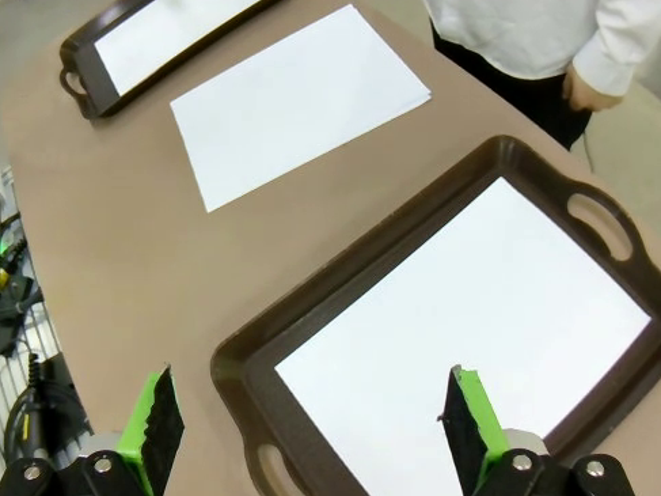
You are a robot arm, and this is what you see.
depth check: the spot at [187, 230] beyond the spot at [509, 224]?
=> Yes.
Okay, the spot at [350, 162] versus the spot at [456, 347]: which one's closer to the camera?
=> The spot at [456, 347].
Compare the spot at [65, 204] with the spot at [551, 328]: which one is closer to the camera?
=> The spot at [551, 328].
